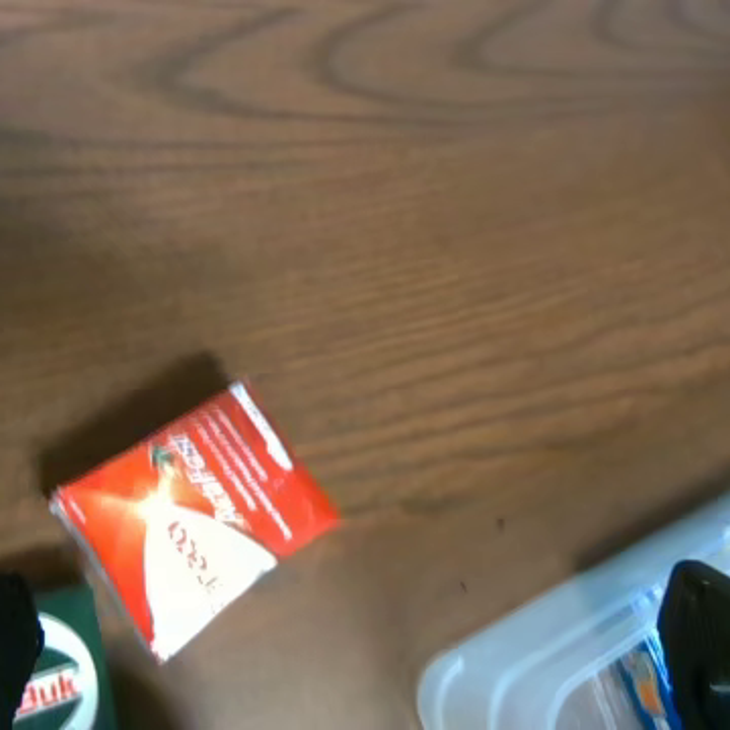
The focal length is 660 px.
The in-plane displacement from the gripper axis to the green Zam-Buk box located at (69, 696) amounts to 8.6 centimetres to the left and 12.1 centimetres down.
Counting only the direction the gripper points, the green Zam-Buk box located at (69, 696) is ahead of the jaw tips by 7.5 centimetres.
